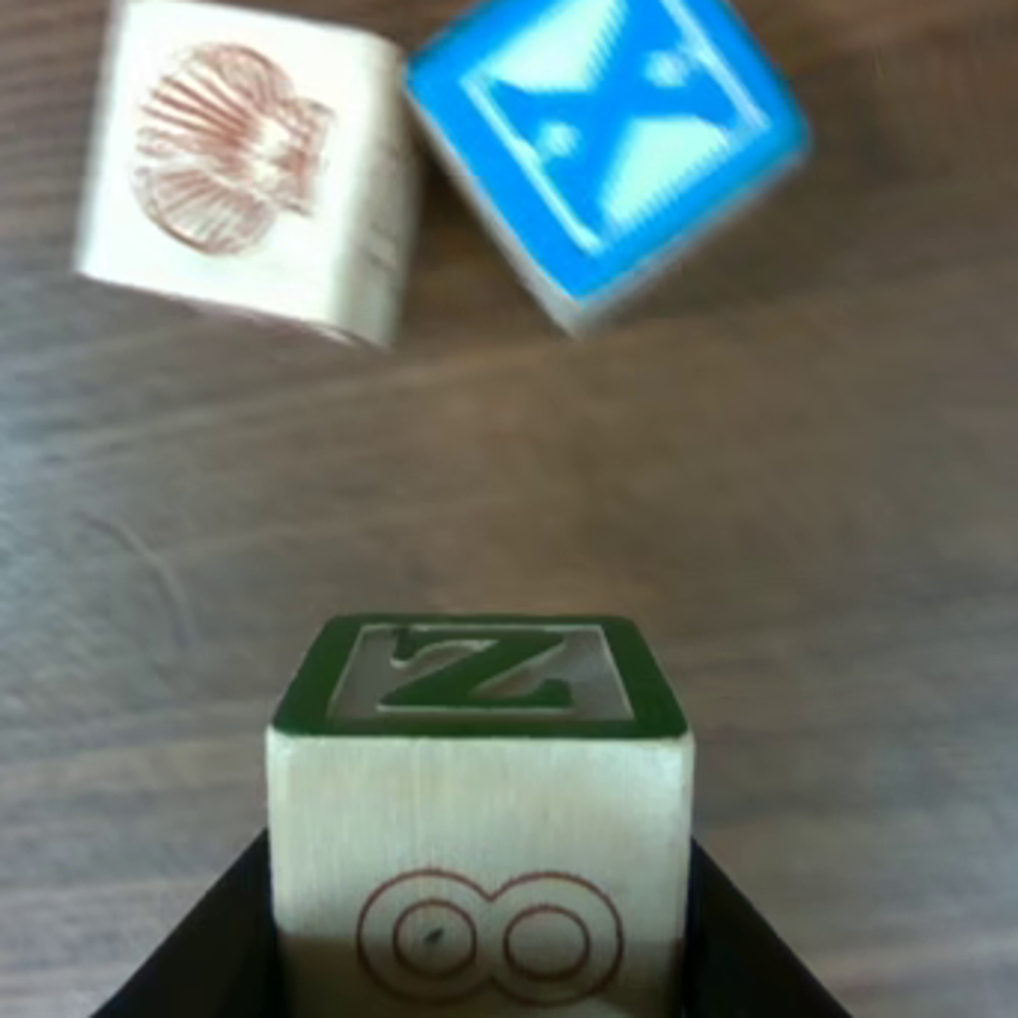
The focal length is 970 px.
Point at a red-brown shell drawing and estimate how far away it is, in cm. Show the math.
Location: (230, 138)
Opposite edges: (204, 250), (251, 50)
Apparent size = √((251 − 204)² + (250 − 50)²) = 205 px
True size ≈ 2.1 cm
Depth = focal length × true size ÷ apparent size = 970 × 2.1 ÷ 205 = 9.9 cm
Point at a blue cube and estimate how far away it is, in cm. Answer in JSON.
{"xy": [614, 120], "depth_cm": 9.7}
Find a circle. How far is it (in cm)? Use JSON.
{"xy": [546, 954], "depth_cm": 7.5}
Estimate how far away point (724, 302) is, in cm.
12.7
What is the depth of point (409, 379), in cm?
13.1
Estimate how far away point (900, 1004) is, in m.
0.136
